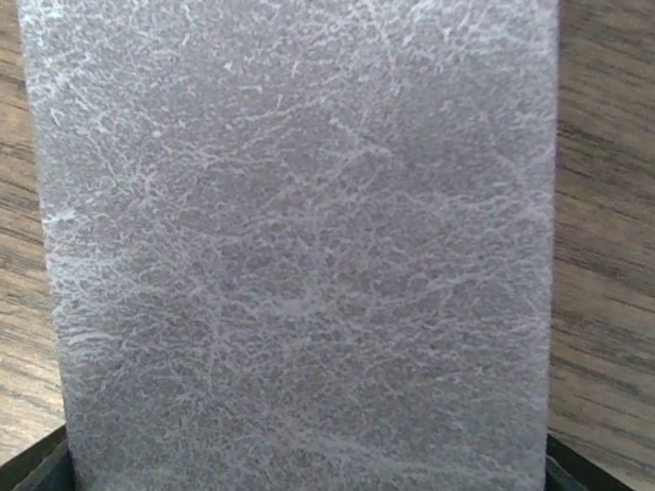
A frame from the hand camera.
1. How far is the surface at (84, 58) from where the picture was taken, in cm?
~6.8 cm
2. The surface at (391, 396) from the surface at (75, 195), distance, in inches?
~1.9 in
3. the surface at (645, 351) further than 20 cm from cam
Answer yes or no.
no
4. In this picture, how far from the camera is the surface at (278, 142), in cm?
~6.9 cm
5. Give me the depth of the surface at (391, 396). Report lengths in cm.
~7.3 cm
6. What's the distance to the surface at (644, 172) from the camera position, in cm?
~9.8 cm
